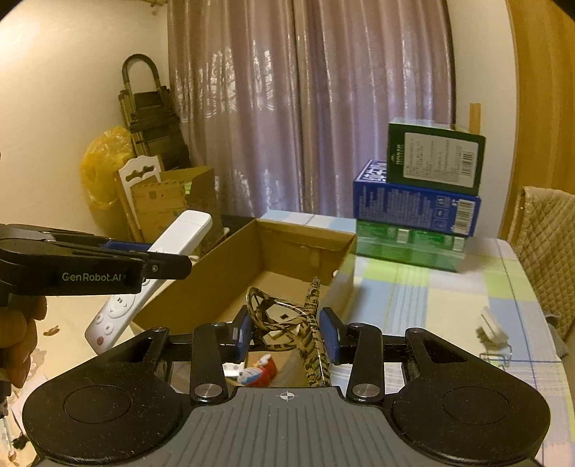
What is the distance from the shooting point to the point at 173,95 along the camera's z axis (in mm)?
1722

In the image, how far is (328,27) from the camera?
111.7cm

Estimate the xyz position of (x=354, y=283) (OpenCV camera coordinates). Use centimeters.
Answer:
(14.4, 7.3, 55.1)

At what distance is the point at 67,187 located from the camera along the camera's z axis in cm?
116.8

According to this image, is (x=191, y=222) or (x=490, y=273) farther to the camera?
(x=490, y=273)

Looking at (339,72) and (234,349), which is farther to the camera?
(339,72)

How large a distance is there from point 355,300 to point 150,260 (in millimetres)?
424

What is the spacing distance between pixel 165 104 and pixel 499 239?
217.1 centimetres

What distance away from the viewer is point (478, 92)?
2.340ft

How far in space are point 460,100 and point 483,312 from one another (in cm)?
115.9

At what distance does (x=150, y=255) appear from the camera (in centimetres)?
15.4

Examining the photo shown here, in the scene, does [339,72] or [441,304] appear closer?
[441,304]

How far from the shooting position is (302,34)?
3.774ft

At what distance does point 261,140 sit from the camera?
1646 millimetres

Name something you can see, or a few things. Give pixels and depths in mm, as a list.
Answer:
- remote (172, 244): 204 mm
- box (305, 237): 510 mm

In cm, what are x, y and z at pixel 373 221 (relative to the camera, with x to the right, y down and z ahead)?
(19.2, -5.9, 57.0)

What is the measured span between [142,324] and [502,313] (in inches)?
25.34

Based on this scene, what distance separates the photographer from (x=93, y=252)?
0.11 meters
